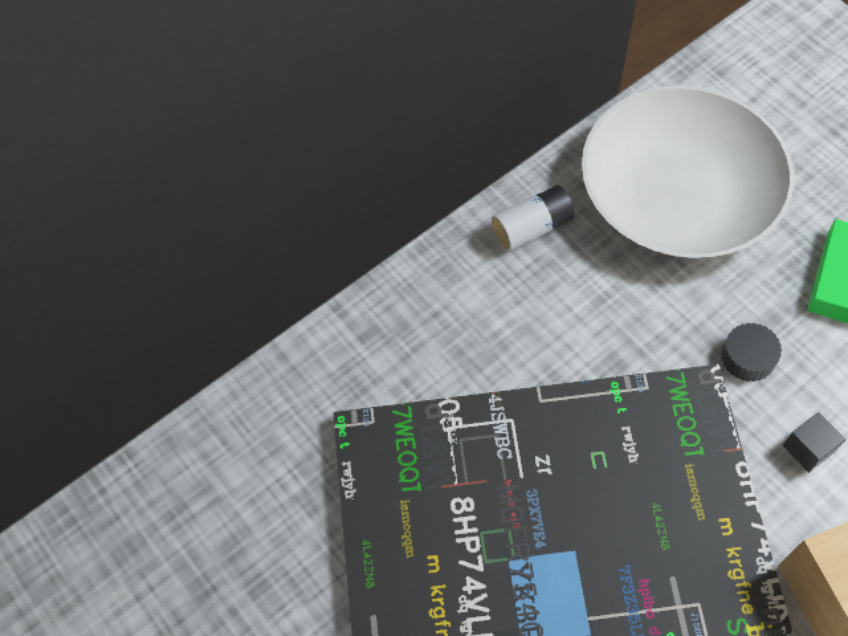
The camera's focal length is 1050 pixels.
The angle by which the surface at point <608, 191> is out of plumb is 52 deg.
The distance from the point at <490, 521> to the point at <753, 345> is 8 inches.
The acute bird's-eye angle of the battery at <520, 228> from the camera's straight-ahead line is 66 deg.
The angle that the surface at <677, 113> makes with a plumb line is 45 deg.
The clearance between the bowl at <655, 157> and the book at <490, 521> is 3 inches.
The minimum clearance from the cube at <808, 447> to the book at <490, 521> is 1 inch.
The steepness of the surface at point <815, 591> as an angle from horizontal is 90 deg.
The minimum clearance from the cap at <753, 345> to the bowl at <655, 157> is 2 inches.
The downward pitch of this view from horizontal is 62 deg.
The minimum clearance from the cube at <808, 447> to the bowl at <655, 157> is 4 inches.
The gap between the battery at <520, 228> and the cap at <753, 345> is 5 inches.
